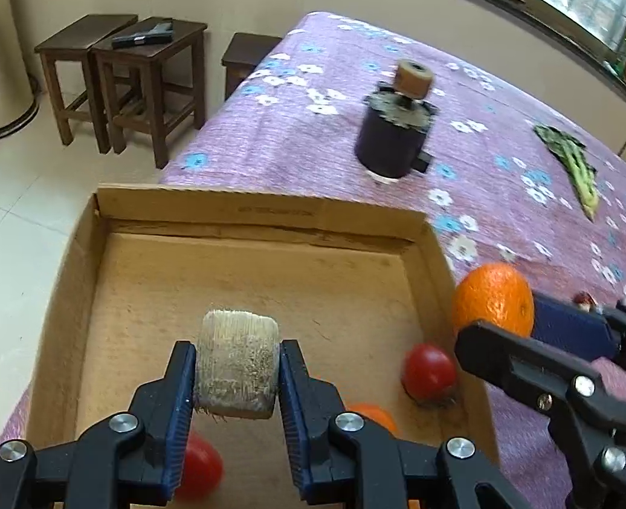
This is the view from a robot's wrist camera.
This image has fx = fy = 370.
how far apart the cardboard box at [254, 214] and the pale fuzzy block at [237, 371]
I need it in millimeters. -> 121 millimeters
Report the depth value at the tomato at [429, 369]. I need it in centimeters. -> 18.1 centimeters
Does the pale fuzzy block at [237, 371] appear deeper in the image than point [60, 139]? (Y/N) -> N
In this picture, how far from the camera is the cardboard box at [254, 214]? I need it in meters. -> 0.206 meters
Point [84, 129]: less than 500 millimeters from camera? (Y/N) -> N
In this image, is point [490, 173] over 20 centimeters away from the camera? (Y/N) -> Y
